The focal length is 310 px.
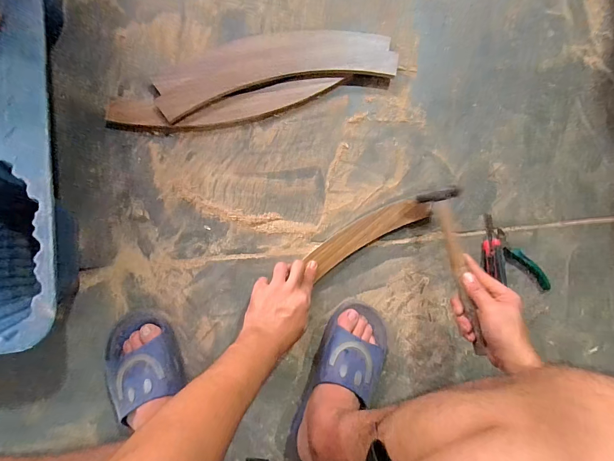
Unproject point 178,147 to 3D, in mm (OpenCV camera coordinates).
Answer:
(-233, -151, 568)

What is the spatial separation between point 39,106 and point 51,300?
256 mm

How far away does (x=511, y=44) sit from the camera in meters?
0.622

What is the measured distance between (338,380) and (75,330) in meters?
0.461

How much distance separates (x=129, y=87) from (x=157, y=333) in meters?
0.432

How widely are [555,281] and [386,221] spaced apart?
0.359m

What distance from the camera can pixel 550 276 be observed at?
0.612 metres

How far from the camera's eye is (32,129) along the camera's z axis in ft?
1.345

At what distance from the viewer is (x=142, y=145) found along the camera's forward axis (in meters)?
0.560

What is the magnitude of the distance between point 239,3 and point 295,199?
0.376m

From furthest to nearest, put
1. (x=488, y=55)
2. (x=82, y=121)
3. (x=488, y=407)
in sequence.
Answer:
(x=488, y=55)
(x=82, y=121)
(x=488, y=407)

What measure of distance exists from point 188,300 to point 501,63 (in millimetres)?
754

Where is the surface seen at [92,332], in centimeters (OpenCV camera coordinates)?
(-37.4, 17.8, 54.8)

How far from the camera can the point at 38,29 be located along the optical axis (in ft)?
1.384

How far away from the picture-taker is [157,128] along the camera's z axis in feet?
1.834

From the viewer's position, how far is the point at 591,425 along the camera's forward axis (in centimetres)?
16.9

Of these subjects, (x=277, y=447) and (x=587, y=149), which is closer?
(x=277, y=447)

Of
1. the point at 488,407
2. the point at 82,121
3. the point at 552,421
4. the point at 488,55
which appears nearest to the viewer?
the point at 552,421

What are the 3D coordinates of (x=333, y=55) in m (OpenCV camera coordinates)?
(0.050, -0.329, 0.588)

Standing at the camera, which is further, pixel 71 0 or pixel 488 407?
pixel 71 0

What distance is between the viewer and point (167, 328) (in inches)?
21.19

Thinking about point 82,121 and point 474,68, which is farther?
point 474,68

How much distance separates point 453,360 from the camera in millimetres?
594
